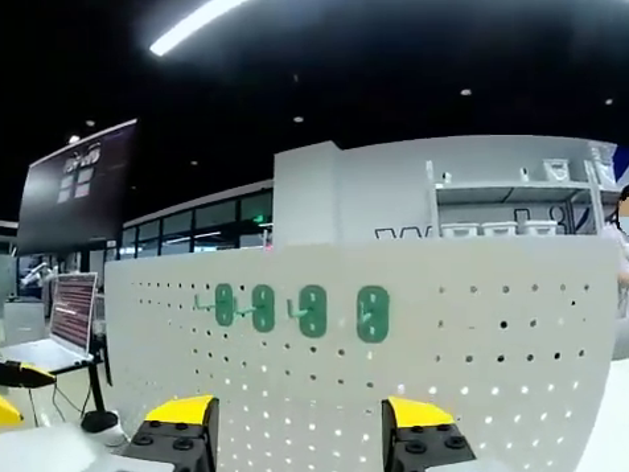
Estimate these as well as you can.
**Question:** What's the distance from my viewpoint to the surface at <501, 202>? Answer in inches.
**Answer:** 86.8

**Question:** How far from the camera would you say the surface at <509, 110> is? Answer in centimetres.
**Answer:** 204.6

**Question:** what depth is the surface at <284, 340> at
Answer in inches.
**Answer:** 9.3

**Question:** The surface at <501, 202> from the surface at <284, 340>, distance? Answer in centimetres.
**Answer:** 269.6

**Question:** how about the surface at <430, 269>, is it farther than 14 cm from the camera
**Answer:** Yes

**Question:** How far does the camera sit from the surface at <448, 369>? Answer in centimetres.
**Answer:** 17.5

